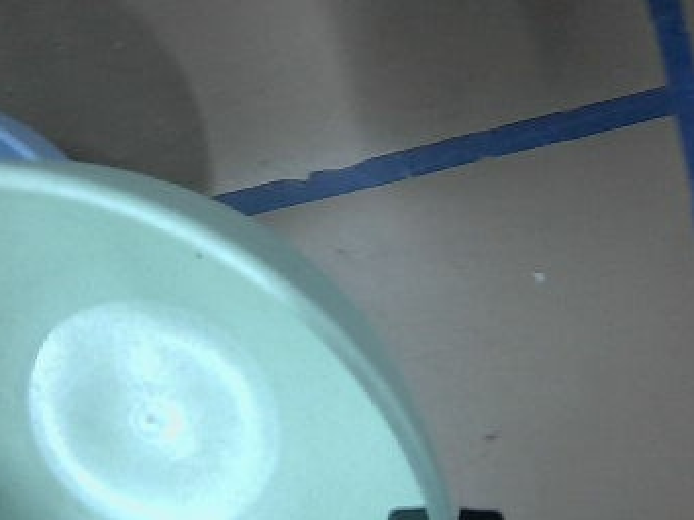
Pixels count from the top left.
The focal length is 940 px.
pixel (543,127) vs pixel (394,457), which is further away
pixel (543,127)

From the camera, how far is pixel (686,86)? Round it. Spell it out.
thirty centimetres

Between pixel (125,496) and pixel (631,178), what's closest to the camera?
pixel (125,496)

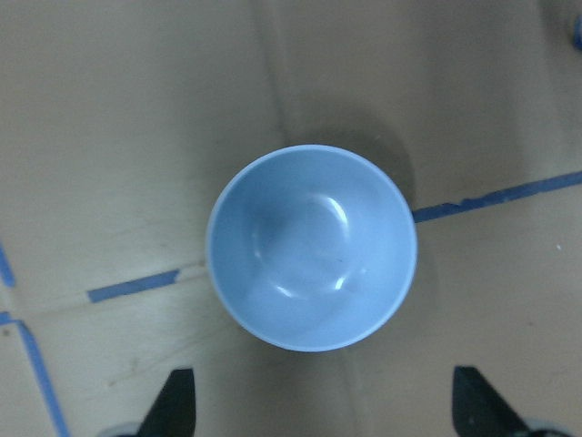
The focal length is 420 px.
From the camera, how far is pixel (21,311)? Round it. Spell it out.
thirty-three centimetres

